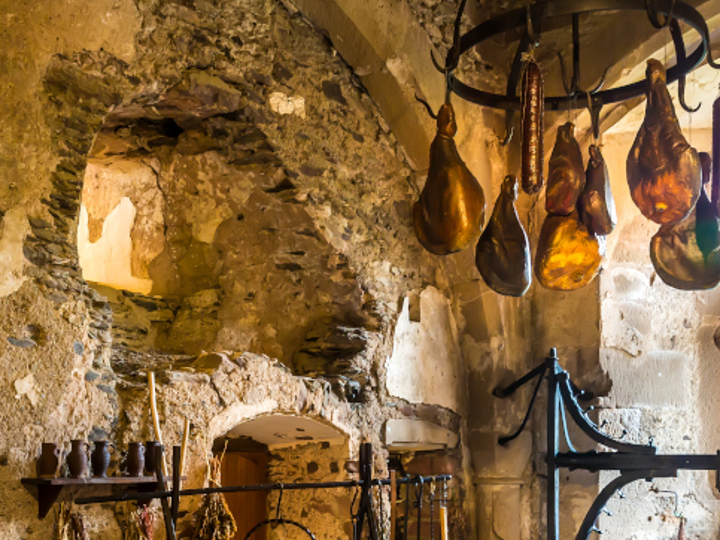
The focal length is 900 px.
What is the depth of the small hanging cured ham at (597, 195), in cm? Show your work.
Endpoints: (592, 143), (608, 234)
Real span ≈ 30.0 cm
Span in the image = √((608 - 592)² + (234 - 143)²) = 92 px
Distance = focal length × real span / span in the image = 900 × 30.0 / 92 = 293.5 cm
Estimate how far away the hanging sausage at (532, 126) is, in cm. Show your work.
Endpoints: (533, 58), (531, 194)
Real span ≈ 39.8 cm
Span in the image = √((533 - 531)² + (194 - 58)²) = 136 px
Distance = focal length × real span / span in the image = 900 × 39.8 / 136 = 263.4 cm
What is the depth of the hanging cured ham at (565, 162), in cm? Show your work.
Endpoints: (570, 122), (563, 215)
Real span ≈ 31.9 cm
Span in the image = √((570 - 563)² + (215 - 122)²) = 93 px
Distance = focal length × real span / span in the image = 900 × 31.9 / 93 = 308.7 cm
